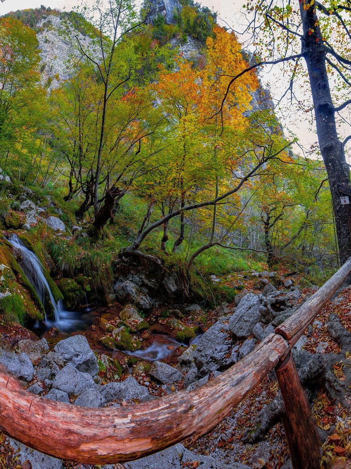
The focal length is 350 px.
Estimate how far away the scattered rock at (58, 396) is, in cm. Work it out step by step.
Edge pixels: (44, 395), (69, 402)
True size ≈ 33.7 cm
Size in the image = sqrt((69 - 44)^2 + (402 - 395)^2) = 26 px
Distance = focal length * true size / size in the image = 350 * 33.7 / 26 = 453.7 cm
